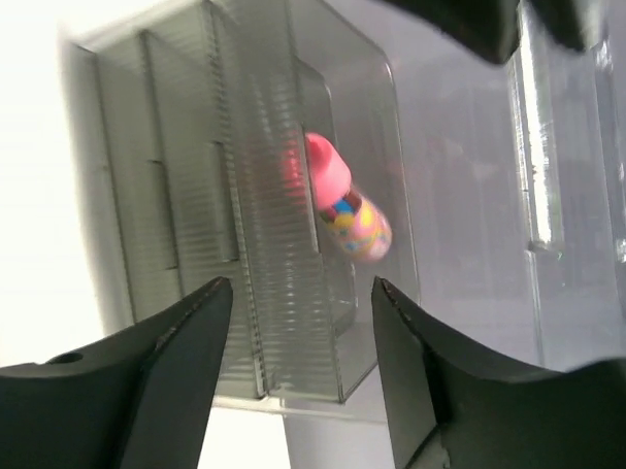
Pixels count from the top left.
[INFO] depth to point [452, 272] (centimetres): 35.2
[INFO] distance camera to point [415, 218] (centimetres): 36.4
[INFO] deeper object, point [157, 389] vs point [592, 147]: point [592, 147]
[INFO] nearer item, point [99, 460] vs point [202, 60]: point [99, 460]
